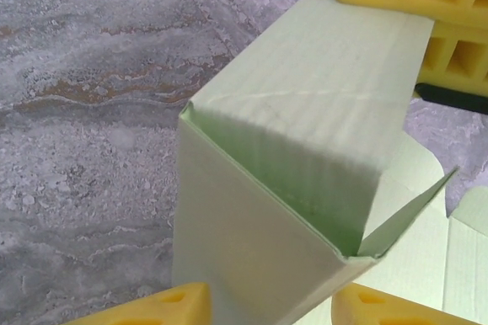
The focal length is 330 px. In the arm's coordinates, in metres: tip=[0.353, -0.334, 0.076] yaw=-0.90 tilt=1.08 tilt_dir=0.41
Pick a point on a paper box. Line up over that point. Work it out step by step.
Paper box: pixel (289, 138)
Spot straight below the gripper: (270, 300)
Gap right in the image ≈ -0.022 m (measured in the arm's xy plane; from this camera angle, the point appears right of the landing spot)
Gap up in the image ≈ 0.015 m
Image right, in the arm's axes = (cos(yaw), sin(yaw)) = (cos(-0.90), sin(-0.90)) = (0.622, -0.783)
Image up, in the arm's axes = (-sin(yaw), cos(yaw)) = (0.783, 0.622)
Move = gap right × image right + gap up × image up = -0.022 × (0.622, -0.783) + 0.015 × (0.783, 0.622) = (-0.002, 0.027) m
Goal = tip + move = (0.353, -0.334) + (-0.002, 0.027) = (0.351, -0.307) m
Length of the move = √((-0.002)² + 0.027²) = 0.027 m
Lined up already (within 0.02 m)? 0.027 ≥ 0.02, so no
